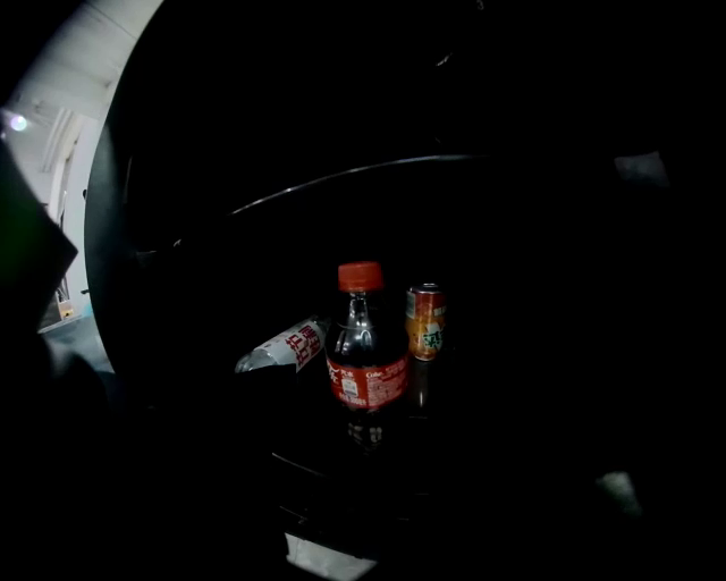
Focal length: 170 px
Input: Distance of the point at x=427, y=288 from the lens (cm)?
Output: Its depth is about 23.4 cm.
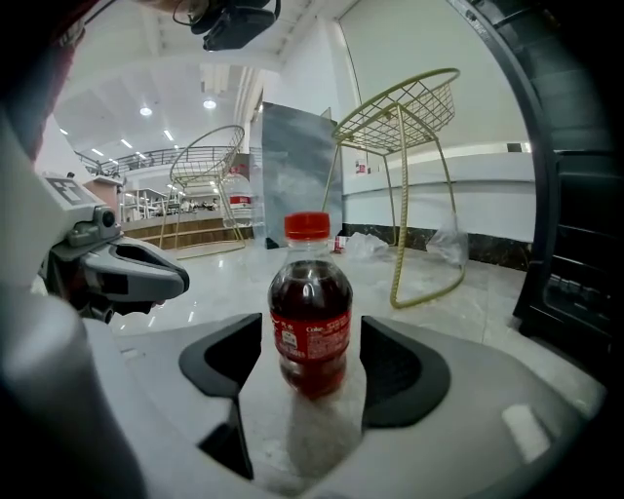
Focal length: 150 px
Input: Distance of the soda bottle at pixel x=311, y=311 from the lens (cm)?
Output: Its depth is about 7.6 cm.
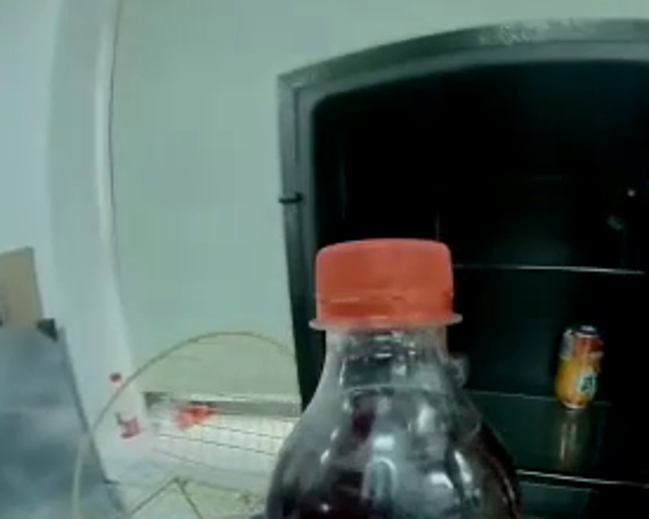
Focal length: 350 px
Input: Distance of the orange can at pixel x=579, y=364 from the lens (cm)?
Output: Its depth is about 38.1 cm.
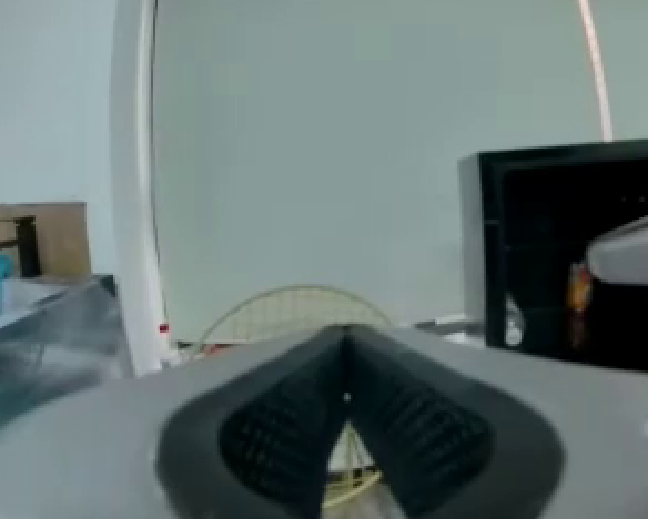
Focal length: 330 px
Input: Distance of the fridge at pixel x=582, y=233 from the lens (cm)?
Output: Its depth is about 66.4 cm.
